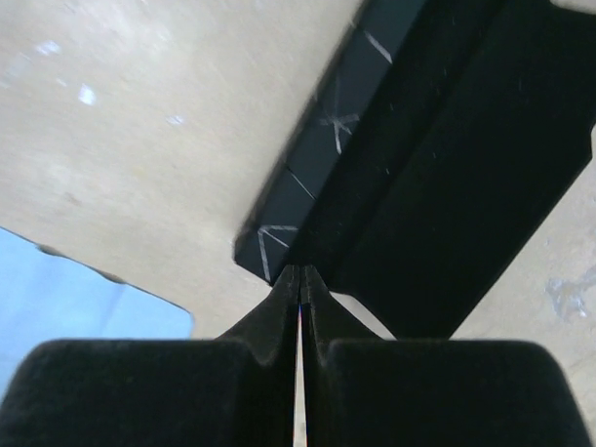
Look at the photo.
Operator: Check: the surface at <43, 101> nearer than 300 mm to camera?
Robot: Yes
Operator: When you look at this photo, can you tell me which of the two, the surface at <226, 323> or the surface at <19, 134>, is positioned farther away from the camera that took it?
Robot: In this photo, of the surface at <226, 323> and the surface at <19, 134>, the more distant one is the surface at <226, 323>.
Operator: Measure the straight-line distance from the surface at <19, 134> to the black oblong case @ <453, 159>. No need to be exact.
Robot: A straight line from the surface at <19, 134> to the black oblong case @ <453, 159> would be 196 mm long.
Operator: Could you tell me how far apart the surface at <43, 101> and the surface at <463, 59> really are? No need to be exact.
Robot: Measured point to point, the surface at <43, 101> and the surface at <463, 59> are 183 mm apart.
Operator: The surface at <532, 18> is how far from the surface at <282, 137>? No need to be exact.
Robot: The Euclidean distance from the surface at <282, 137> to the surface at <532, 18> measures 122 mm.
